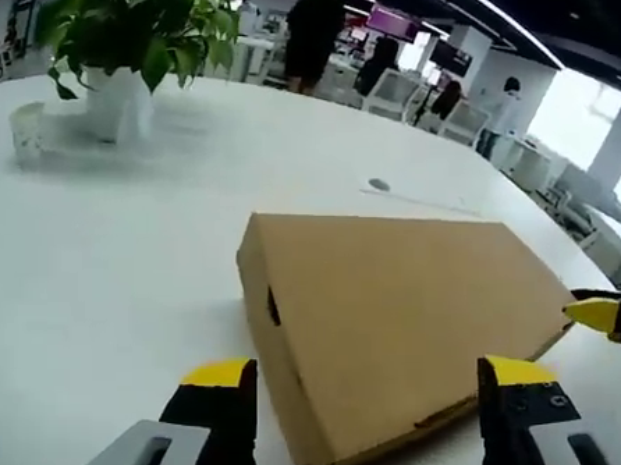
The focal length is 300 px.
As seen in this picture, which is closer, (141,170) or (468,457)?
(468,457)

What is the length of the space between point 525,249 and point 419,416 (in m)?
0.226

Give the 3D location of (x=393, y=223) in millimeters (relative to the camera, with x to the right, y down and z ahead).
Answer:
(61, -7, 213)

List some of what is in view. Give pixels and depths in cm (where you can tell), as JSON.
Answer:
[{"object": "white table", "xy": [68, 277]}, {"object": "potted plant", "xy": [137, 27]}, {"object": "shoe box", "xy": [393, 319], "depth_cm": 14.6}]

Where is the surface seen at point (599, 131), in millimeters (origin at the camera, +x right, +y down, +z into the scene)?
(4674, -1761, 2879)

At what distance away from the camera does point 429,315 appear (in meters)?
0.152

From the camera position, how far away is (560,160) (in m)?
3.492

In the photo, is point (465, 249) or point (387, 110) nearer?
point (465, 249)

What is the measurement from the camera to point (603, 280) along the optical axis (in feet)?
1.587

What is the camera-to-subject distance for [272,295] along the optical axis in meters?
0.146

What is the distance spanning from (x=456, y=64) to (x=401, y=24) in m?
1.066

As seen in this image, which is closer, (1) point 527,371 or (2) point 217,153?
(1) point 527,371

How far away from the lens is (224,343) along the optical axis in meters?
0.212

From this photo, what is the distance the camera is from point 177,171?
14.95 inches

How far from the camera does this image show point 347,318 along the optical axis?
141 mm

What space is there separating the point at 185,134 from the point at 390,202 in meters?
0.381

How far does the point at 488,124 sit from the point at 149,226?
379.3 cm

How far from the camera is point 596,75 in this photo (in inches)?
108.88
